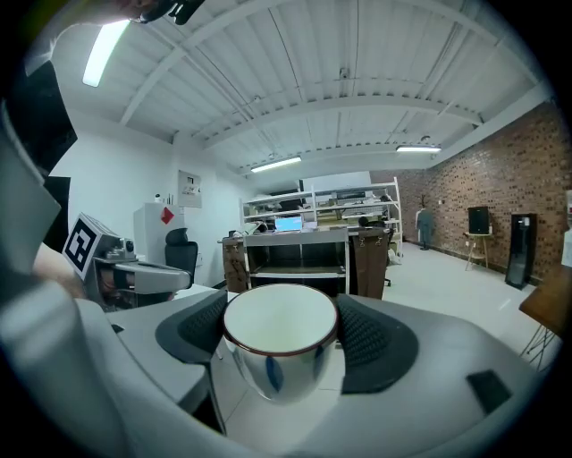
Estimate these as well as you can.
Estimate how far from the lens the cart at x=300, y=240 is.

approx. 88.9 cm

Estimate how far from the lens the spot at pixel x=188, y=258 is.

approx. 110.9 cm

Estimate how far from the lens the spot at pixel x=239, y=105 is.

approx. 147.8 cm

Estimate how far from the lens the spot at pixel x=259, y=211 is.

approx. 376.8 cm

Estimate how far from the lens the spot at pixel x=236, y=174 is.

approx. 357.2 cm

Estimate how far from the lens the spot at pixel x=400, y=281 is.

approx. 183.1 cm

